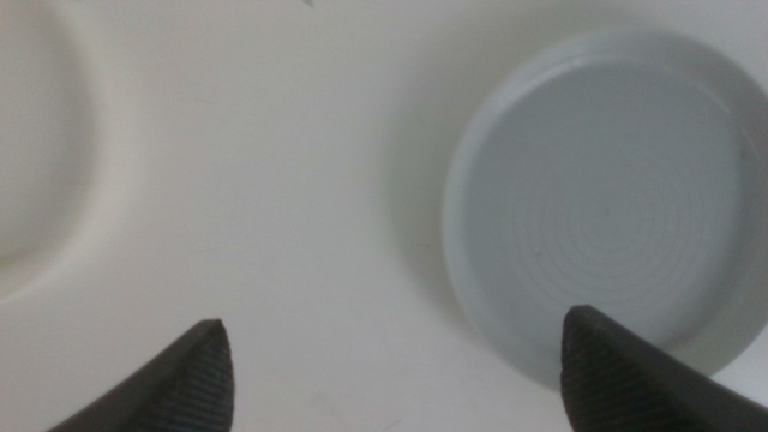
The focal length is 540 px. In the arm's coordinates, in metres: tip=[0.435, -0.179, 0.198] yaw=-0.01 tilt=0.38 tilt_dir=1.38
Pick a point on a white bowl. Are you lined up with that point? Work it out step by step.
White bowl: at (37, 155)
Where the gripper would land: (375, 270)
Gap right in the image ≈ -0.165 m
Gap up in the image ≈ 0.067 m
Image right, in the arm's axes = (cos(yaw), sin(yaw)) = (cos(-0.01), sin(-0.01)) = (1.000, -0.010)
Image up, in the arm's axes = (-sin(yaw), cos(yaw)) = (0.010, 1.000)
Move = gap right × image right + gap up × image up = -0.165 × (1.000, -0.010) + 0.067 × (0.010, 1.000) = (-0.164, 0.069) m
New position = tip + move = (0.435, -0.179) + (-0.164, 0.069) = (0.271, -0.110) m
Length of the move = √((-0.164)² + 0.069²) = 0.178 m
Lined up (within 0.02 m)? 0.178 ≥ 0.02, so no
